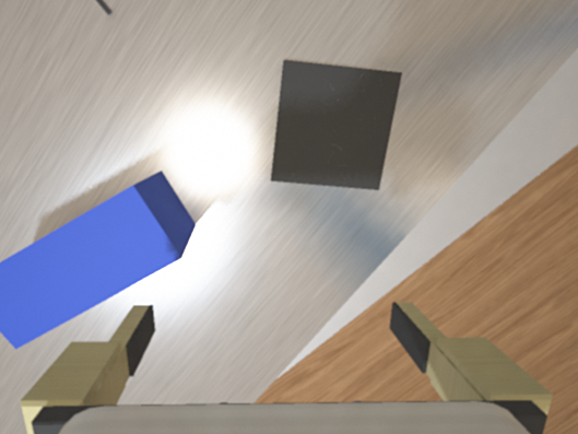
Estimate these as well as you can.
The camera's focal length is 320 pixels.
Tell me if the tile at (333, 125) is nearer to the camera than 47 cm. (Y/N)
Y

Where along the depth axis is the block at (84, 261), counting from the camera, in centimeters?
16.4 cm from the camera.

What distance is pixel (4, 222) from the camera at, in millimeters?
It's roughly 211 mm from the lens.

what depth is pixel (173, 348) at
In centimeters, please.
Around 25.8 cm.

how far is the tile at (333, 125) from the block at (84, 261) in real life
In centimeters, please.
I'd say 17.9 cm.

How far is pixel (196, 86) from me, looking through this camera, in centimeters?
21.1 cm or so.

